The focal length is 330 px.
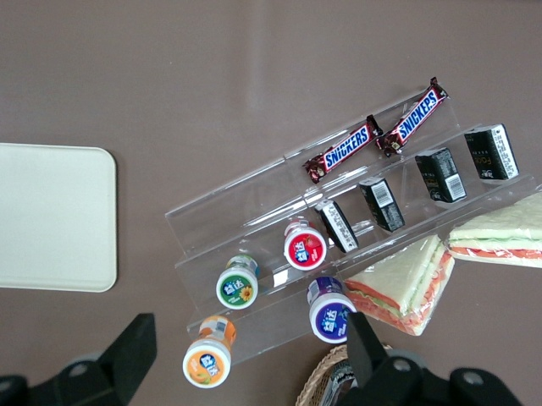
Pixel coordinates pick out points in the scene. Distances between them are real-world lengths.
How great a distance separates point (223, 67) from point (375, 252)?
395 mm

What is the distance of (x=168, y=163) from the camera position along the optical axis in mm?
582

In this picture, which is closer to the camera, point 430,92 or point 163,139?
point 430,92

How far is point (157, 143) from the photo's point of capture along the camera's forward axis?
1.896ft

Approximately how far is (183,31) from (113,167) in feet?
0.874

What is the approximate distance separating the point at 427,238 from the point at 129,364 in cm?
41.0

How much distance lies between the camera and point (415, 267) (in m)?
0.382

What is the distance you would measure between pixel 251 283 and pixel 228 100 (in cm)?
32.2

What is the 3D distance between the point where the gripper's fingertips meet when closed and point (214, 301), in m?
0.480

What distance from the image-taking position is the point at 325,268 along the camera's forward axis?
0.463 meters

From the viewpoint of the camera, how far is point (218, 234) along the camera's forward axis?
595 millimetres

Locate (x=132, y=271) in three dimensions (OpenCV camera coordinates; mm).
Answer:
(-265, 126, 605)

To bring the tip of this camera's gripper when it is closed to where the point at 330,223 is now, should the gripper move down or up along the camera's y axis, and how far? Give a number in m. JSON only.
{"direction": "up", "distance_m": 0.026}

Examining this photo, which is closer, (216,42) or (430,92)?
(430,92)

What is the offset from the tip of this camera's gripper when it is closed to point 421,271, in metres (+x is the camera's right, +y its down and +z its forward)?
(0.181, 0.027, 0.224)

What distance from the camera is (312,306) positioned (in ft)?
1.258

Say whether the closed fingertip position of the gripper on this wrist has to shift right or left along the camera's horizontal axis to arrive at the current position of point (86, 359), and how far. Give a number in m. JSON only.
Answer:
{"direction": "left", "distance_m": 0.050}

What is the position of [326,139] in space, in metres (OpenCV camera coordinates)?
(0.090, -0.113, 0.570)

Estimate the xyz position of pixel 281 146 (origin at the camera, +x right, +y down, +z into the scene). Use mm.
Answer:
(12, -100, 575)

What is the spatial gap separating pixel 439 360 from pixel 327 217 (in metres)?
0.404

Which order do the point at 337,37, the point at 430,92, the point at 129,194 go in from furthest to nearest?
1. the point at 129,194
2. the point at 337,37
3. the point at 430,92

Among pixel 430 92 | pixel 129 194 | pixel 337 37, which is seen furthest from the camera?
pixel 129 194

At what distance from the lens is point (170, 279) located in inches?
23.85

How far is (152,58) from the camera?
22.11 inches

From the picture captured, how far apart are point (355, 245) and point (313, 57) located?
329 mm

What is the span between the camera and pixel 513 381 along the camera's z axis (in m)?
0.615

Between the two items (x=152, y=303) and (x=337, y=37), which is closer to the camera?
(x=337, y=37)
